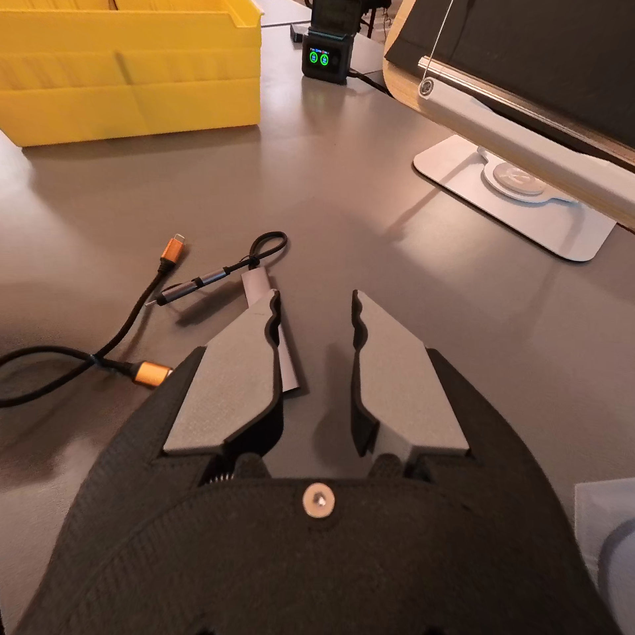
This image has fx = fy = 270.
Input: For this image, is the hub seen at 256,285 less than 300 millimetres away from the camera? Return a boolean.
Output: true
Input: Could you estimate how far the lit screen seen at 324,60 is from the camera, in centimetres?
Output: Around 42.6 centimetres.
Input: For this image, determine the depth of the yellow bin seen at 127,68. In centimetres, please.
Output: Approximately 26.0 centimetres.
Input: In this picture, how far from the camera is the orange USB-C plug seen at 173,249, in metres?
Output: Around 0.224 metres.
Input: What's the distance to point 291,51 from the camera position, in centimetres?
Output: Maybe 50.6 centimetres.
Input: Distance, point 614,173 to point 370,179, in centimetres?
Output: 20.5 centimetres
